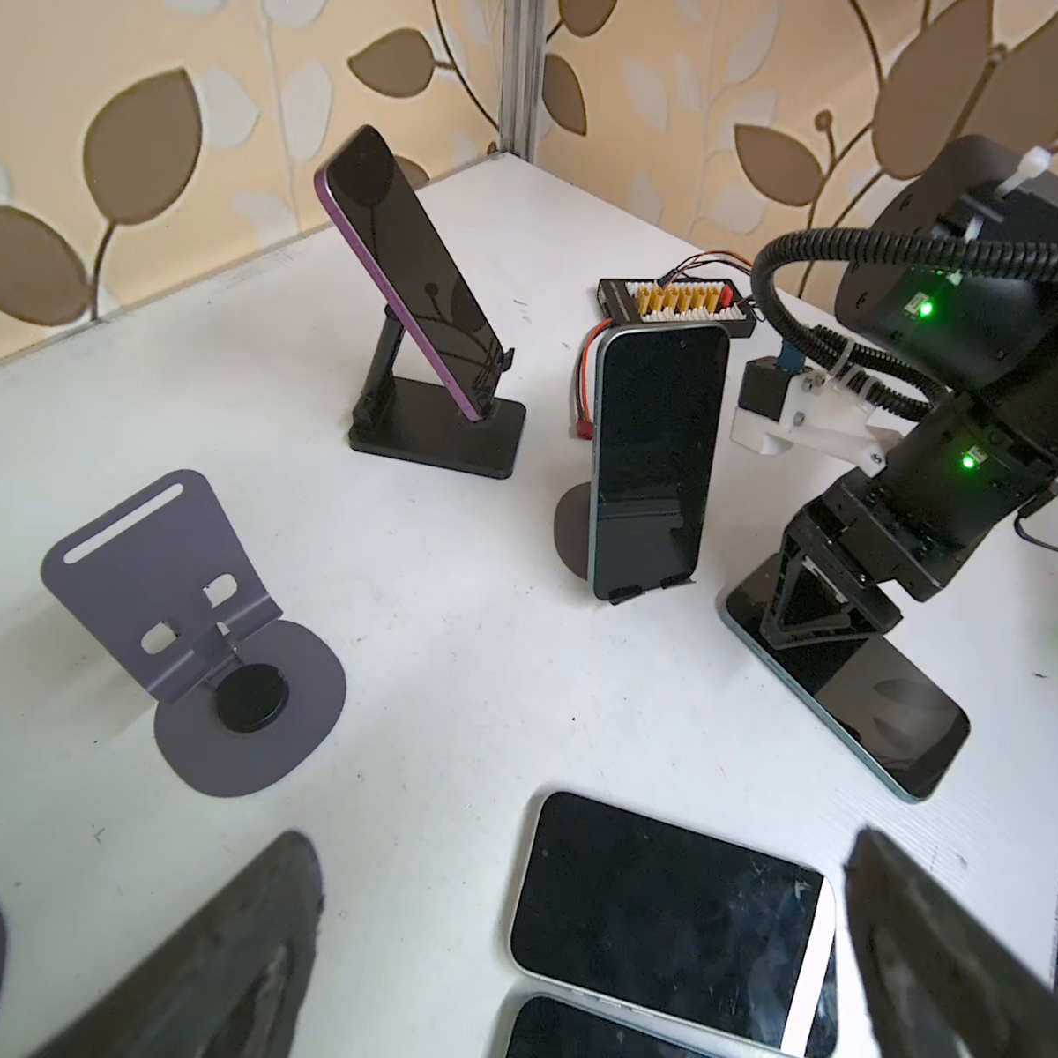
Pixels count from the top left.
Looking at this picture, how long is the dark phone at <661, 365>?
14.6 cm
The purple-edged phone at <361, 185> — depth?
30.1 cm
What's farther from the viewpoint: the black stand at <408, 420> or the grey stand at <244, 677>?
the black stand
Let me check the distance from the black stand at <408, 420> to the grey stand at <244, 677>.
19.3 cm
